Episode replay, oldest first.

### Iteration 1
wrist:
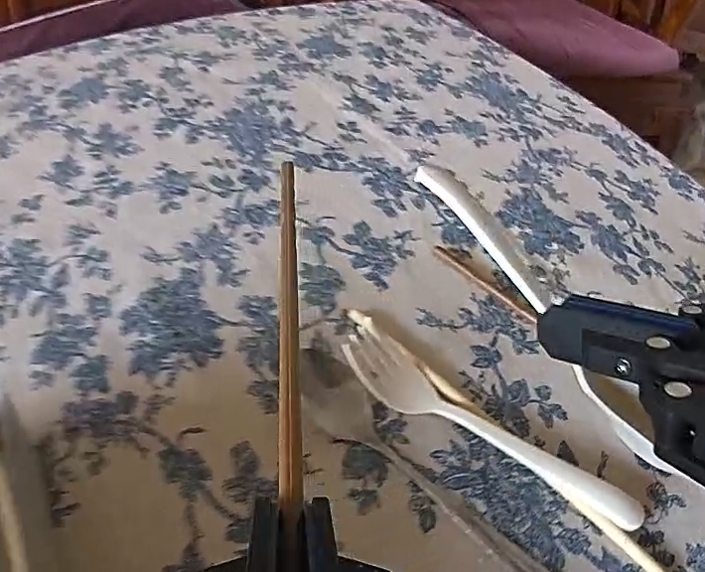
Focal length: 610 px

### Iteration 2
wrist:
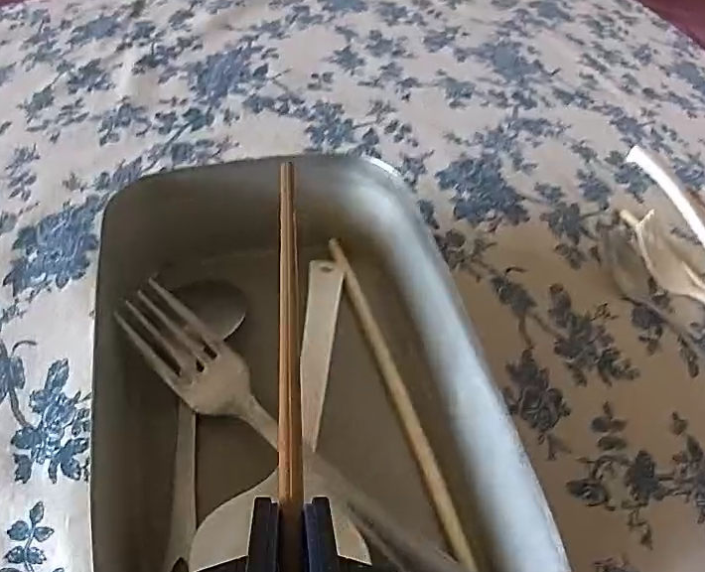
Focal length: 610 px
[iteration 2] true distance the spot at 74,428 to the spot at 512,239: 0.232 metres
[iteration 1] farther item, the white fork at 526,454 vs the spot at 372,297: the spot at 372,297
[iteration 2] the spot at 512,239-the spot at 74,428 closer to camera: the spot at 74,428
